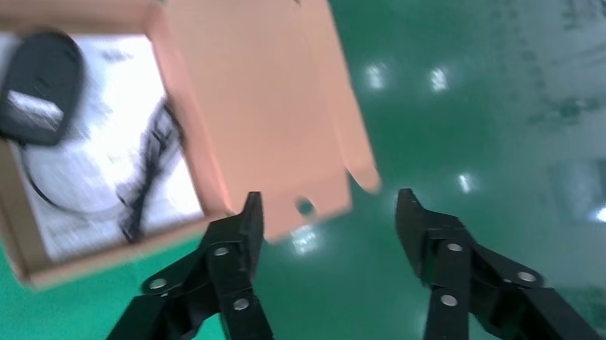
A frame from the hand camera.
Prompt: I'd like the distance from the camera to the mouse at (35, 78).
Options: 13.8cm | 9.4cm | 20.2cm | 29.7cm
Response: 29.7cm

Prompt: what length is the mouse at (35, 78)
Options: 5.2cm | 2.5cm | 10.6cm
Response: 10.6cm

